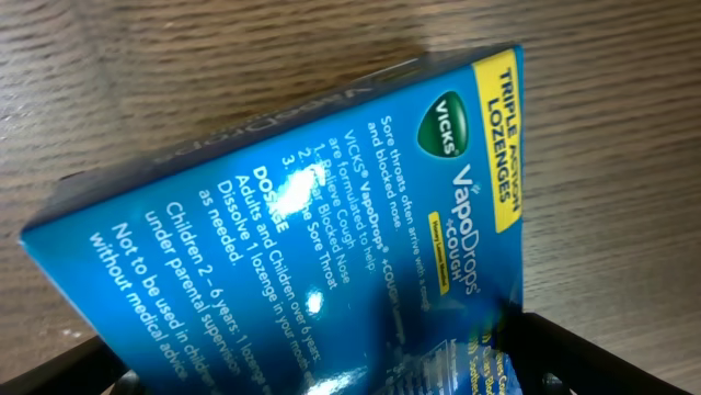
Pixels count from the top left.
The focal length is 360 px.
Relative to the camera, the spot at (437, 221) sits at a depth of 0.07 m.
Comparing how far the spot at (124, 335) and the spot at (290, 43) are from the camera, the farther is the spot at (290, 43).
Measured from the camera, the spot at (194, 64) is 0.08 m away.
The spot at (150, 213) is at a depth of 0.06 m.
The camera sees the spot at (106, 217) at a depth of 0.05 m.
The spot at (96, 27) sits 0.07 m from the camera.
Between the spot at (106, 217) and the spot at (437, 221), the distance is 0.06 m.
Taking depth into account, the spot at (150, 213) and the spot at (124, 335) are 0.02 m apart.
